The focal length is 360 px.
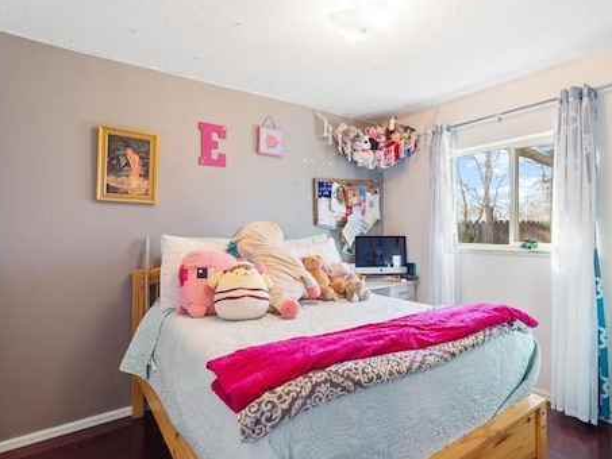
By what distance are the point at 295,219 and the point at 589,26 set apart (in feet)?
7.65

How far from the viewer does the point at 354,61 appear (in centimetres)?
239

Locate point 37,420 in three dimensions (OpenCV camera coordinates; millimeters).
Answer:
(-1522, 1093, 2191)

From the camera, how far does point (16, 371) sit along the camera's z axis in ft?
7.05

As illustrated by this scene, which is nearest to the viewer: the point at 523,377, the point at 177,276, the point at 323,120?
the point at 523,377

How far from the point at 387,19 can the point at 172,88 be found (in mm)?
1546

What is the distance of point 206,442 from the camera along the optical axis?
1.19 metres

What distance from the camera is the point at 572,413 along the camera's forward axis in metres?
2.16

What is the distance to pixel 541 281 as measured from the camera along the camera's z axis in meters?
2.47

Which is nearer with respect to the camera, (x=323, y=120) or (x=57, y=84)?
(x=57, y=84)

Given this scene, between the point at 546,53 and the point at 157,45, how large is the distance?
2423 millimetres

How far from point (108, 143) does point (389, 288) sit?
2.35 metres

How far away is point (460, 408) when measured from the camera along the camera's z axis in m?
1.30

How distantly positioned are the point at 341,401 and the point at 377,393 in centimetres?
13

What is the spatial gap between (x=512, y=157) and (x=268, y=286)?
2164mm

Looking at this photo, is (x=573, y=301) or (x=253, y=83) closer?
(x=573, y=301)

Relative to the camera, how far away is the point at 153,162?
8.21ft

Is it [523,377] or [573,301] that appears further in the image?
[573,301]

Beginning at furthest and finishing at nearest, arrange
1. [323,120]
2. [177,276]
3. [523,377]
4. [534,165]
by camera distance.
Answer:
[323,120] → [534,165] → [177,276] → [523,377]

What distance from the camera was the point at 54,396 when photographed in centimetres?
224

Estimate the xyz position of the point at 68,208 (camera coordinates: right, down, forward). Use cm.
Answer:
(-142, -13, 229)

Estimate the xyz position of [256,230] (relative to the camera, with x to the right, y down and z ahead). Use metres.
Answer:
(-0.32, 0.01, 2.42)

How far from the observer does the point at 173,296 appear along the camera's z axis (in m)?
2.08
